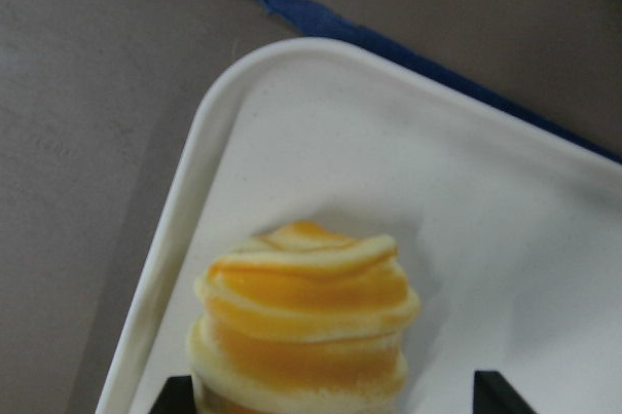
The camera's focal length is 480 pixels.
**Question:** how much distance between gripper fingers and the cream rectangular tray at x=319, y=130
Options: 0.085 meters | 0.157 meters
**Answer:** 0.085 meters

